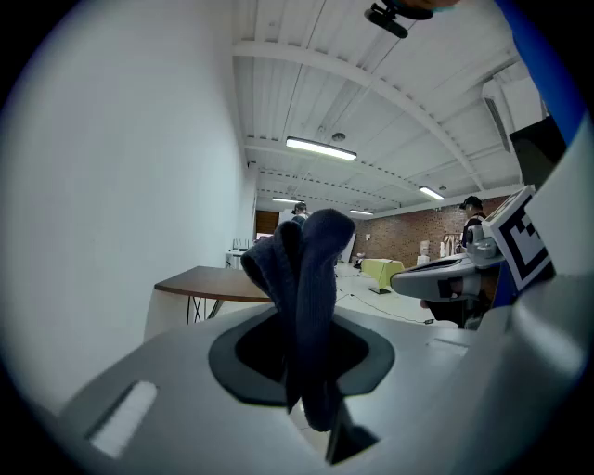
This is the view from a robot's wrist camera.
**Question:** Would the spot at (286, 123) be farther from the viewpoint than the cloth @ (305, 269)? It may not be in the frame, in which case answer None.
**Answer:** Yep

